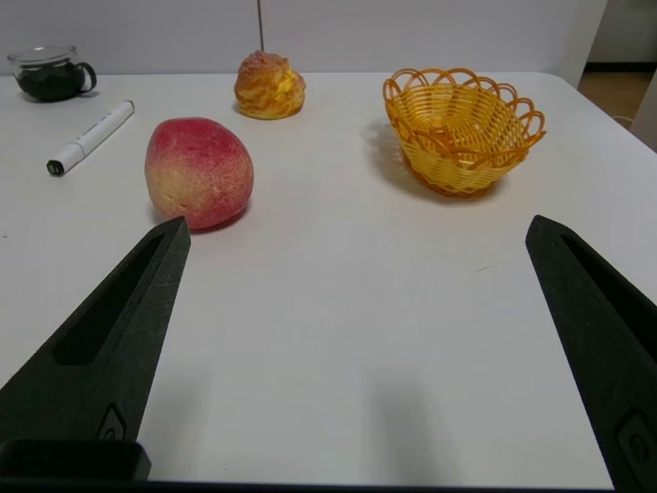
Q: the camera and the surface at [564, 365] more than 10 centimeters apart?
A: Yes.
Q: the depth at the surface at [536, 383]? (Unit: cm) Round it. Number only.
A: 22
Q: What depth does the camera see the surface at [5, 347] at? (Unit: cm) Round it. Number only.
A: 24
